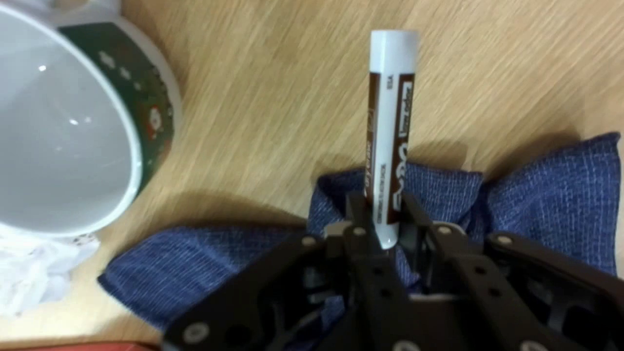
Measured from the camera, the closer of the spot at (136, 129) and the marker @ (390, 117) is the marker @ (390, 117).
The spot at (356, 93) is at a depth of 24.1 cm.
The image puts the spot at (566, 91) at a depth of 23.6 cm.
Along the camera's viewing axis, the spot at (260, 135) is 25.8 cm out.
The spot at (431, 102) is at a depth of 24.3 cm.
